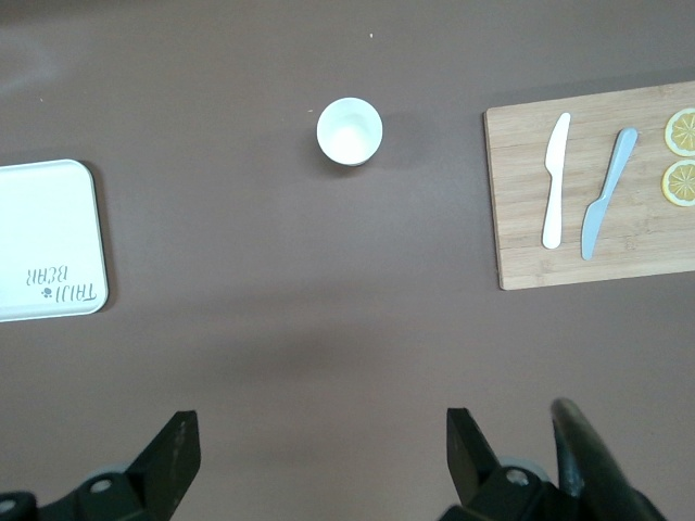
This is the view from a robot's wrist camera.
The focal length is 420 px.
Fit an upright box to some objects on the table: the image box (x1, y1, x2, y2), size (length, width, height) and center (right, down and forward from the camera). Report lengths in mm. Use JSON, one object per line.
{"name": "white cup", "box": [317, 98, 382, 166], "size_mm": [75, 65, 72], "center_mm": [5, -159, 529]}

